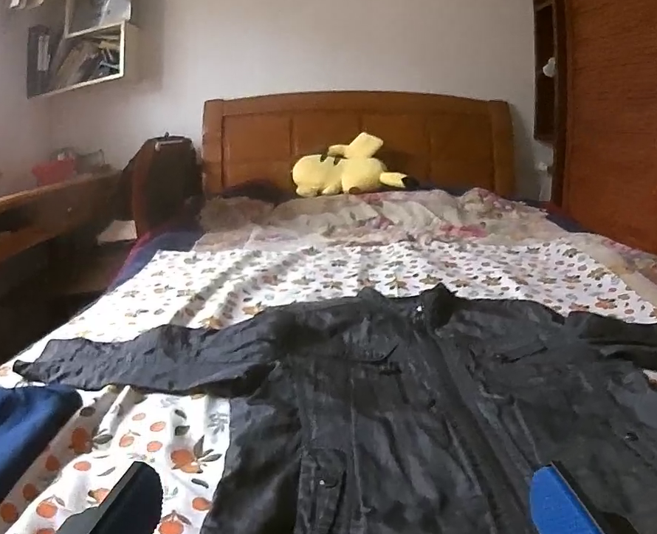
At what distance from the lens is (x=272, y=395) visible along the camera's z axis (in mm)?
508

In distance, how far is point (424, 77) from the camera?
2091 mm

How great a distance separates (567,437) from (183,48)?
7.529ft

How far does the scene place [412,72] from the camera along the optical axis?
82.08 inches

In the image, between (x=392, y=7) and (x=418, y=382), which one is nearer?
(x=418, y=382)

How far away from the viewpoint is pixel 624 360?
52.5 centimetres

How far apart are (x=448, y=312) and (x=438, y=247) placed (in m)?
0.517

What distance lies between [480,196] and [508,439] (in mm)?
1604

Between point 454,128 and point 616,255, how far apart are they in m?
1.269

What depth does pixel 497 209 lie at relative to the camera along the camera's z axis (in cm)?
174.4

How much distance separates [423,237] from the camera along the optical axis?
1.366m

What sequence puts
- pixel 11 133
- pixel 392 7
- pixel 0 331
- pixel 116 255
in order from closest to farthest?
1. pixel 0 331
2. pixel 116 255
3. pixel 11 133
4. pixel 392 7

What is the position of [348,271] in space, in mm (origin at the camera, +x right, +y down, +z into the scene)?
(47, 10, 1054)

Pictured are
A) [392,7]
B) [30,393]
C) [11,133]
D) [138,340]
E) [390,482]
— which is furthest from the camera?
[392,7]

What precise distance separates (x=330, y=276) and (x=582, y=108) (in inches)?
52.88

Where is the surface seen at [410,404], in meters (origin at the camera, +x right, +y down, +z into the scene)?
(0.093, 0.154, 0.492)

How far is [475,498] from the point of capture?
0.321 metres

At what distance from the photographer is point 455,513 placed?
30.8cm

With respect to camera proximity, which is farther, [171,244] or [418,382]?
[171,244]

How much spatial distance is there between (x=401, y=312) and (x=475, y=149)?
5.183 ft

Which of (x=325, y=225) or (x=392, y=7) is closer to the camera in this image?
(x=325, y=225)

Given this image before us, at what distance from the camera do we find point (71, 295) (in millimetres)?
1320

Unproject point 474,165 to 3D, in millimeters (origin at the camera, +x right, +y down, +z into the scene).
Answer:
(691, -503, 2081)
